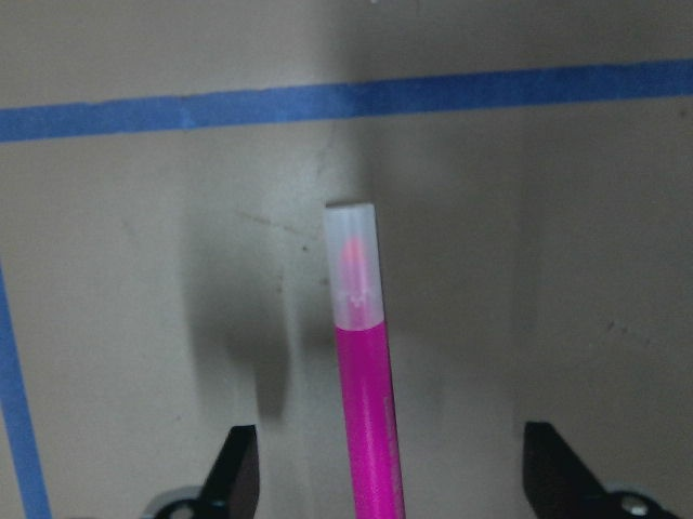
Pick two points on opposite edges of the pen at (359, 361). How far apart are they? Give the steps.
Actual size: about 1.6 cm
Edges: (338, 364), (388, 359)
Size in the image = sqrt((388 - 338)^2 + (364 - 359)^2) = 50 px
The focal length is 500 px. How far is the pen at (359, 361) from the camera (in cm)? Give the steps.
Depth = focal length * actual size / size in the image = 500 * 1.6 / 50 = 16.0 cm
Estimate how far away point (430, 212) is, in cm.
15.1
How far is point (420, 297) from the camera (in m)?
0.16
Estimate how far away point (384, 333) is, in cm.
15.7
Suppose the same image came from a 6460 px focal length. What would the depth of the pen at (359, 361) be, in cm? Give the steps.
Depth = focal length * actual size / size in the image = 6460 * 1.6 / 50 = 206.7 cm
